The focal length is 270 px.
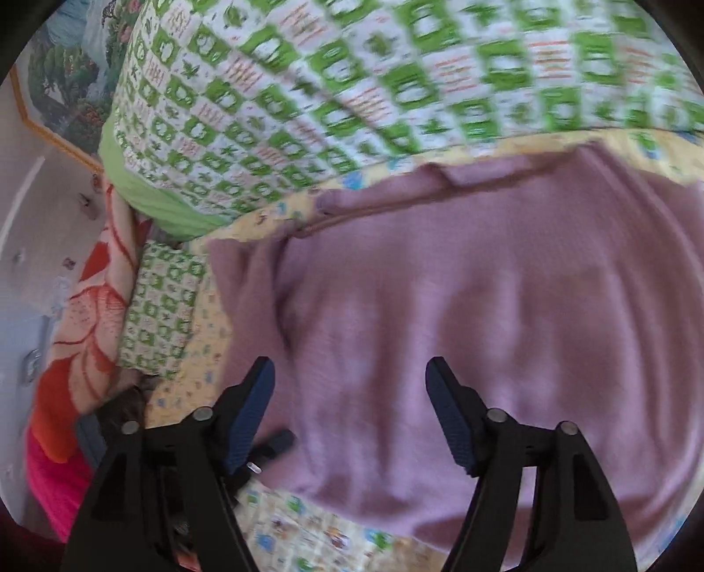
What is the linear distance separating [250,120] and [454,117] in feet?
0.661

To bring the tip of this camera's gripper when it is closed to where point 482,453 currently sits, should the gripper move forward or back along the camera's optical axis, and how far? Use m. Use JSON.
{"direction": "back", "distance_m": 0.070}

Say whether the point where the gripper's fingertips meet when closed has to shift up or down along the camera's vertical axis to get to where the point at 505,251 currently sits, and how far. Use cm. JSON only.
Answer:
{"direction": "up", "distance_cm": 6.0}

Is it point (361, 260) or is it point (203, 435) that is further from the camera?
point (361, 260)

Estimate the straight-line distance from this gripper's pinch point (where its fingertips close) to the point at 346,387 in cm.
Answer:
7.3

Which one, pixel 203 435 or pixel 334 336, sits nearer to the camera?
pixel 203 435

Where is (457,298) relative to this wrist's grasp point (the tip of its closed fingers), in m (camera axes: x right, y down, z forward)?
(0.064, -0.032, 0.025)

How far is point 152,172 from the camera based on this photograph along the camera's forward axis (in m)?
0.332

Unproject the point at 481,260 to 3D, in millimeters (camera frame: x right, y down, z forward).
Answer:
(80, -18, 150)

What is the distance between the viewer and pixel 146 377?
590mm

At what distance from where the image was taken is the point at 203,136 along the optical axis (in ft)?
0.844

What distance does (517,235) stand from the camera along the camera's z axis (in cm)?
13.9

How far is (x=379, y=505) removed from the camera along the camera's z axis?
0.164 metres

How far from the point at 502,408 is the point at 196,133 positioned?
39.4cm

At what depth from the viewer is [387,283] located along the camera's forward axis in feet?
0.633

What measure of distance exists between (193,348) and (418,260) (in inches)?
20.43

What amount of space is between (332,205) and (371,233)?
6.4cm

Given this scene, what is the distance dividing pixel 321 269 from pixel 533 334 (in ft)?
0.588

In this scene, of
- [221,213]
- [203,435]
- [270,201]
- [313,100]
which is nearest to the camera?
[203,435]

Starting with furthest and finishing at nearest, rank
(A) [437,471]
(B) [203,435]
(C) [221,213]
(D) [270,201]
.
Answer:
(C) [221,213] → (D) [270,201] → (A) [437,471] → (B) [203,435]

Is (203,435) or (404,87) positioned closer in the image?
(203,435)

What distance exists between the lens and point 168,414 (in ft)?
1.600

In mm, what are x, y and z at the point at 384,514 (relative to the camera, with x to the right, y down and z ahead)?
(28, 177, 159)

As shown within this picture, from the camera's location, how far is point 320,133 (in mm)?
238

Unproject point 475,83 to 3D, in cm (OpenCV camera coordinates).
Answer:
(9.5, -15.5, 14.1)

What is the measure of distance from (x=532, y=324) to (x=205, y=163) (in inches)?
15.94

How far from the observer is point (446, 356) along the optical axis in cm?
14.8
